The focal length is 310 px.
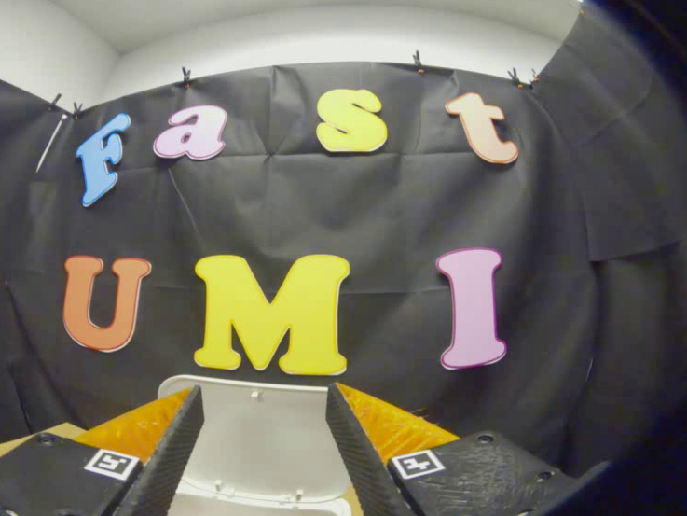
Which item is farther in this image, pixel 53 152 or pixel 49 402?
pixel 53 152

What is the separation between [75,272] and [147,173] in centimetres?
41.0

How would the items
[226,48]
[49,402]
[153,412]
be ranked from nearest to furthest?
[153,412]
[49,402]
[226,48]

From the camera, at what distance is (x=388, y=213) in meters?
0.693

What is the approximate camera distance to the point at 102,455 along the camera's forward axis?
0.046 metres

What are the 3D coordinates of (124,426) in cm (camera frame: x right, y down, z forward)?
(-7.9, 7.7, 7.4)

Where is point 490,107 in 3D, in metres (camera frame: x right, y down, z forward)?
(0.490, -0.503, 0.726)

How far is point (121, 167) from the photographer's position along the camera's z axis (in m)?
0.683

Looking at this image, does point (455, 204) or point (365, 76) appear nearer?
point (455, 204)

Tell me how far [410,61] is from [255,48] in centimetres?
91.7

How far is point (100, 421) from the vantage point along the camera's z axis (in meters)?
0.530

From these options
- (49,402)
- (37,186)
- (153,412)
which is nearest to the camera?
(153,412)

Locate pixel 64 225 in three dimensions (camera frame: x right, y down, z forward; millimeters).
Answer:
(-861, -124, 624)

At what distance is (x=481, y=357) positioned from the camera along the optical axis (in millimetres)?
605

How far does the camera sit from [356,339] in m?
0.632

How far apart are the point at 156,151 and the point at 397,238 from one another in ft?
2.404

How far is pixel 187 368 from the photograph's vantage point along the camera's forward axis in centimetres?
59.6

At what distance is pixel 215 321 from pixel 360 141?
624mm

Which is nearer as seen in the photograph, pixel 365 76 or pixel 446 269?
pixel 446 269

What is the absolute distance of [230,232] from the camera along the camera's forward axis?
0.659 m

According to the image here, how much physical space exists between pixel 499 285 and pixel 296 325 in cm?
48.4

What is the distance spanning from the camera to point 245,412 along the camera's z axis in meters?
0.219

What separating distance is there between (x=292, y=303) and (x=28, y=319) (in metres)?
0.884
